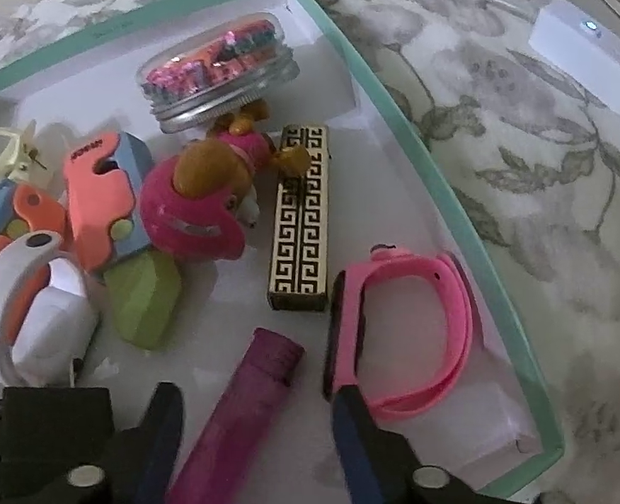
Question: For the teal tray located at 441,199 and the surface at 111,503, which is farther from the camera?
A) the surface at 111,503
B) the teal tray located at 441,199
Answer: B

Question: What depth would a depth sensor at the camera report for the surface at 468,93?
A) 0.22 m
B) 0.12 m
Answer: A

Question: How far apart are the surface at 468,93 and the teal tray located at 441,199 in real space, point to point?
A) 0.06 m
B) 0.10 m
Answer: B

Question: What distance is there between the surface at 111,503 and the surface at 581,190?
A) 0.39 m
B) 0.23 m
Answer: B

